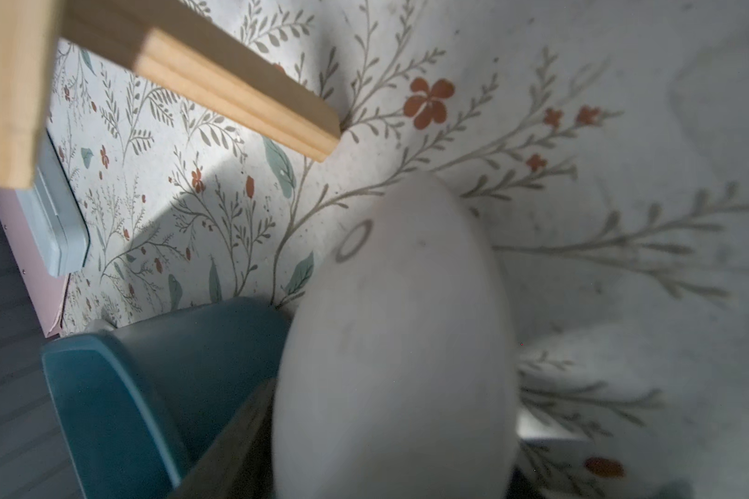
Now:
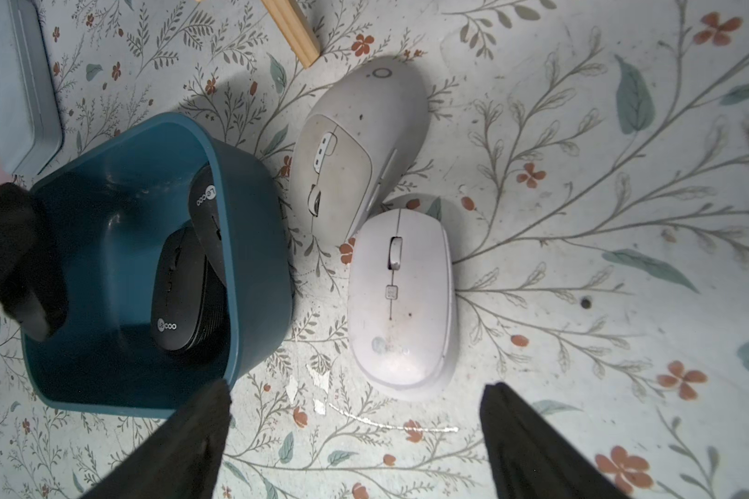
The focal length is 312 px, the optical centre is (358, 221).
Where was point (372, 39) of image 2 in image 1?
[448, 88]
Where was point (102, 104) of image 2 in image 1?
[105, 197]
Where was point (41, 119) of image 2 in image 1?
[59, 220]
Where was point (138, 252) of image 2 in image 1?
hidden
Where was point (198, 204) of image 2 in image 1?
hidden
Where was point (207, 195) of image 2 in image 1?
hidden
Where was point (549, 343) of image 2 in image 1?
out of view
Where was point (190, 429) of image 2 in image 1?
on the gripper
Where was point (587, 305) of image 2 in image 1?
out of view
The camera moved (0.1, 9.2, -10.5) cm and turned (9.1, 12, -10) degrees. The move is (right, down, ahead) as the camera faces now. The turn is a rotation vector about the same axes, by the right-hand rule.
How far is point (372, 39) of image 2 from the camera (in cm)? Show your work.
In image 1: (448, 88)
Lens distortion: small, but non-square pixels can throw off triangulation
Depth: about 19.9 cm
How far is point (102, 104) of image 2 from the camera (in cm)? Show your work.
In image 1: (105, 197)
Lens distortion: small, but non-square pixels can throw off triangulation
Depth: about 32.8 cm
